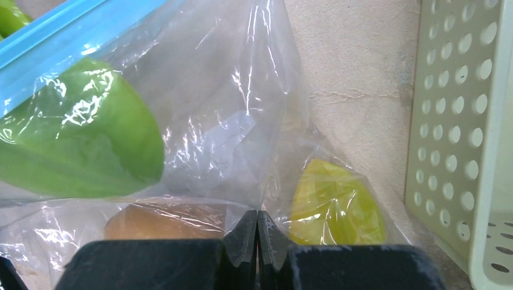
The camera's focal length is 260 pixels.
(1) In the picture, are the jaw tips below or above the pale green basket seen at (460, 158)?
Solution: Below.
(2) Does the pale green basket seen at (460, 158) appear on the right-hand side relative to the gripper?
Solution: yes
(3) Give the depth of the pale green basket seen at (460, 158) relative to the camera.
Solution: Around 12.6 centimetres.
